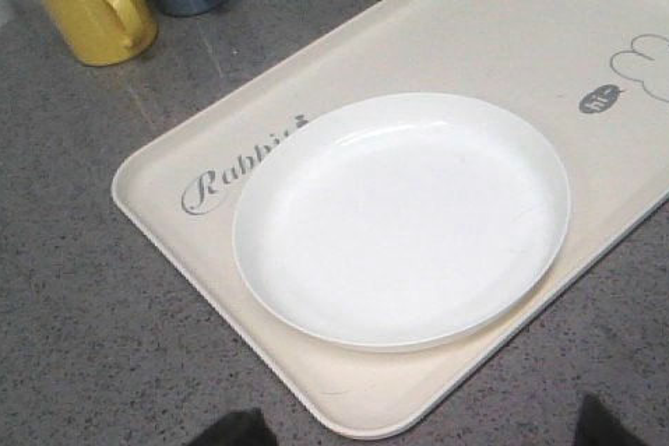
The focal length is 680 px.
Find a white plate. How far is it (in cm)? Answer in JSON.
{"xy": [409, 213], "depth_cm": 38.8}
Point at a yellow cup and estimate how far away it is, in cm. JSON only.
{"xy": [105, 31], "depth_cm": 50.0}
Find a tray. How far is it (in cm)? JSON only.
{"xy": [638, 87], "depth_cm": 43.1}
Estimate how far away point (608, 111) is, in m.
0.422
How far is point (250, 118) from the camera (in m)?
0.462
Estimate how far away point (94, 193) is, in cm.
44.1
